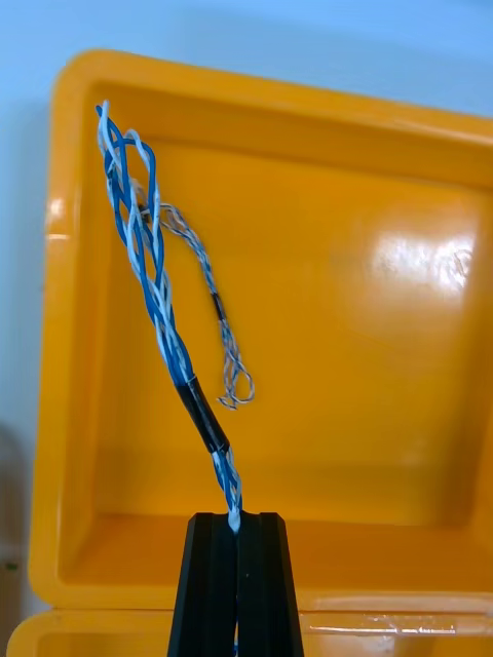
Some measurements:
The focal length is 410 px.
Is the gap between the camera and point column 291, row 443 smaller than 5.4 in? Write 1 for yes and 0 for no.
0
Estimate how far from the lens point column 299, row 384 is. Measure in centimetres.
Its depth is about 29.8 cm.
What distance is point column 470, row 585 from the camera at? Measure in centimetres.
The camera is 27.0 cm from point column 470, row 585.
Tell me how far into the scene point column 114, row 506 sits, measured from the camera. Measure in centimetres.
Roughly 29.6 cm from the viewpoint.
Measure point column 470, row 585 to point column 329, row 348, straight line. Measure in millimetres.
Around 185 mm.
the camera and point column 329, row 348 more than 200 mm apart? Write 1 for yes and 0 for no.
1
